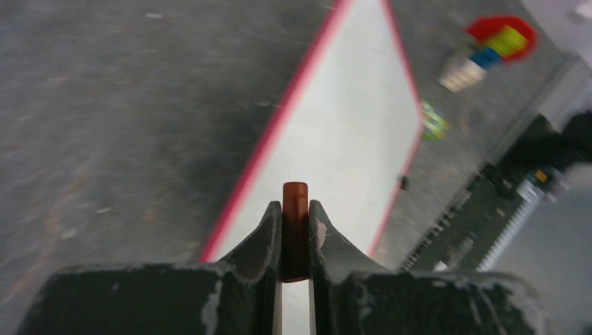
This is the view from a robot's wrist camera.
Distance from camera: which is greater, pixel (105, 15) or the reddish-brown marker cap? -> Pixel (105, 15)
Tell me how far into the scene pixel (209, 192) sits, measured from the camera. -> 17.1 inches
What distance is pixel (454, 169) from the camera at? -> 21.9 inches
